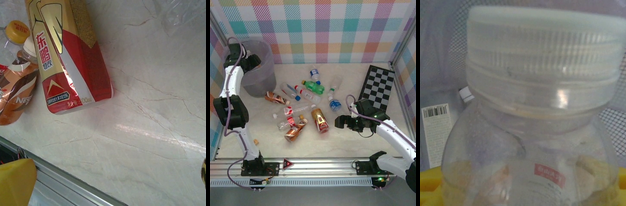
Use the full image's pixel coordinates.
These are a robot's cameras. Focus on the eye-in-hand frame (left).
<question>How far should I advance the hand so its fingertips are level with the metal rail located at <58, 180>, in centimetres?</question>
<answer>15</answer>
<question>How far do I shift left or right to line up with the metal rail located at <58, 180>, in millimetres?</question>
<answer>left: 112</answer>
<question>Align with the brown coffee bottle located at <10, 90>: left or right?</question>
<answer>left</answer>
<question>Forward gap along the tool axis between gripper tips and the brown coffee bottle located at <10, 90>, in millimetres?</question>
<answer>175</answer>
